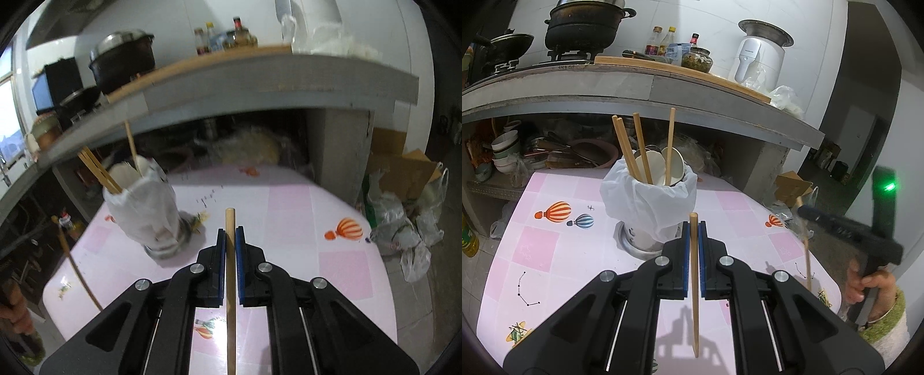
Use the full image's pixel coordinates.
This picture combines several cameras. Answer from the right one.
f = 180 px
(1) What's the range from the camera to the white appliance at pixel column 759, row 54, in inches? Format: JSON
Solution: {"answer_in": 22.3}
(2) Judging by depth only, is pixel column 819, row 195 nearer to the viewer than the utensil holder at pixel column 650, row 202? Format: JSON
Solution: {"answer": false}
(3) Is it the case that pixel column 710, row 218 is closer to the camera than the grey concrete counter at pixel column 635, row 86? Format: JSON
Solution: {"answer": false}
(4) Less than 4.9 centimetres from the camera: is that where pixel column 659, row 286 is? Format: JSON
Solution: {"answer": false}
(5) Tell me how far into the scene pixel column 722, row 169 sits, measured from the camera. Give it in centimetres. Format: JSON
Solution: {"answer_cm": 80.2}
